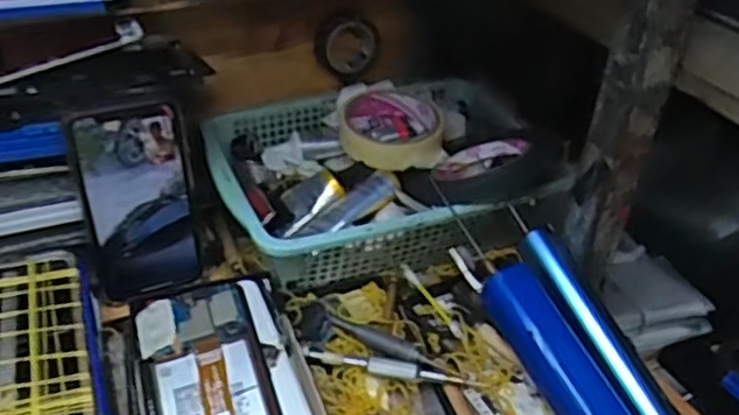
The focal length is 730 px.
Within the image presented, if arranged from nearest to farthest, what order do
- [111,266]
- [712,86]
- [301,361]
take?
[712,86], [301,361], [111,266]

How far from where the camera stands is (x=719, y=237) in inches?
29.67

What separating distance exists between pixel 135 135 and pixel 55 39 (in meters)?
0.106

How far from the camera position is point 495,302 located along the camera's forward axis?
0.473 m

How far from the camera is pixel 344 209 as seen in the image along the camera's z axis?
1.785ft

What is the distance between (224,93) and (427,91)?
7.21 inches

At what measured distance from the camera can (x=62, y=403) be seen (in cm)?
39.3

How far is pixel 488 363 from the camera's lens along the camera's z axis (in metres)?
0.492

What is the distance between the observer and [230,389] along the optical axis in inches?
16.66

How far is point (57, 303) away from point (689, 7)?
0.411m

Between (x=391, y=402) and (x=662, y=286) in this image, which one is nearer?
(x=391, y=402)

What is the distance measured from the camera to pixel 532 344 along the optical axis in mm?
451

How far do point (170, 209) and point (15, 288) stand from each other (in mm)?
109

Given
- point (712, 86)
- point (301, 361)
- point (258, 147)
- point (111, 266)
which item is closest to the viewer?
point (712, 86)

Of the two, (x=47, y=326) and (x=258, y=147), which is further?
(x=258, y=147)

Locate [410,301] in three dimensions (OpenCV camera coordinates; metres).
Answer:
(0.030, 0.068, 0.524)

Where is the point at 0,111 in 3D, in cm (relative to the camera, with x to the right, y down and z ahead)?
(-23.3, -6.1, 45.9)

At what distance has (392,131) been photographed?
2.036 ft

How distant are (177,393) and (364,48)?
0.324m

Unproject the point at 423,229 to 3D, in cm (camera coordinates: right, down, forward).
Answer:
(4.0, 1.6, 53.4)

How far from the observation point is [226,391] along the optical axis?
0.423 m

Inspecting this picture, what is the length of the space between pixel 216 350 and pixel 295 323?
2.55 inches
